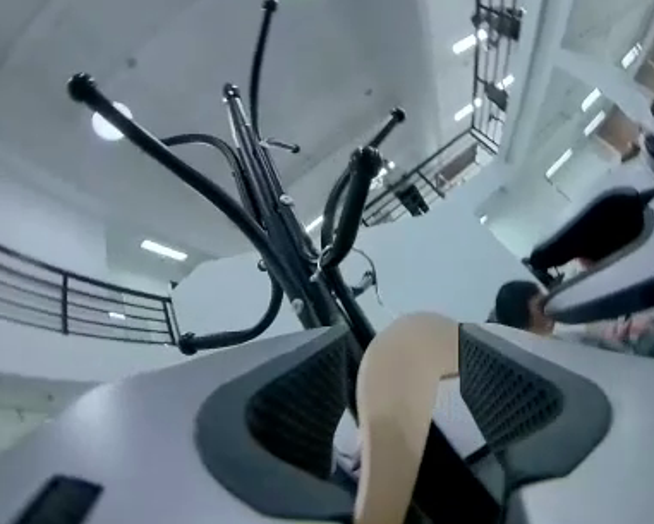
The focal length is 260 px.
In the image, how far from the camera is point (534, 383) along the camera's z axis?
54 mm

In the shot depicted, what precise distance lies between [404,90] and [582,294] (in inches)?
219.64

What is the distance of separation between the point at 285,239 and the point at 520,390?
8.36 inches

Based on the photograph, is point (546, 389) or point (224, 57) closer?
point (546, 389)

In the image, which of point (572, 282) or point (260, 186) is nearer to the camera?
point (572, 282)

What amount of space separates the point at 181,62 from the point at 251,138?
156.97 inches

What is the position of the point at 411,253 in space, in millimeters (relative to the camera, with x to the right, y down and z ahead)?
(809, -67, 2444)

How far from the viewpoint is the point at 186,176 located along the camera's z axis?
0.668 feet

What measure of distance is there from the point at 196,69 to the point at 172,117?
800mm

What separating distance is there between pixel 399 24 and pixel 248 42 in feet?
7.986

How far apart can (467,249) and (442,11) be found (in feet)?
13.035

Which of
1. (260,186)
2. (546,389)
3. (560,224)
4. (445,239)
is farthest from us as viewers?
(445,239)

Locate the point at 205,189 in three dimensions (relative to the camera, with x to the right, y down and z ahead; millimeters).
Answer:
(-103, -55, 212)

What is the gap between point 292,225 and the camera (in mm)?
249

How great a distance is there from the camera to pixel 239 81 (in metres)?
3.338

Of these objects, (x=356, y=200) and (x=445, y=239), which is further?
(x=445, y=239)

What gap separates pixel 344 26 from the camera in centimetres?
290.5

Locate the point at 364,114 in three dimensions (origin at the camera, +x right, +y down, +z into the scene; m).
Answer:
(0.642, -2.946, 4.617)

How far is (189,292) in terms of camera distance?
3423 millimetres

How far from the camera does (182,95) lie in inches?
125.83

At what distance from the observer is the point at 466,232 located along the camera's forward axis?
230.9cm

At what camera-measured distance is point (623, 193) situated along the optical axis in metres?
0.092

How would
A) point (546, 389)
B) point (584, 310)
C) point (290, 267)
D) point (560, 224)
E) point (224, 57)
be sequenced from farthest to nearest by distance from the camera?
point (224, 57), point (290, 267), point (560, 224), point (584, 310), point (546, 389)
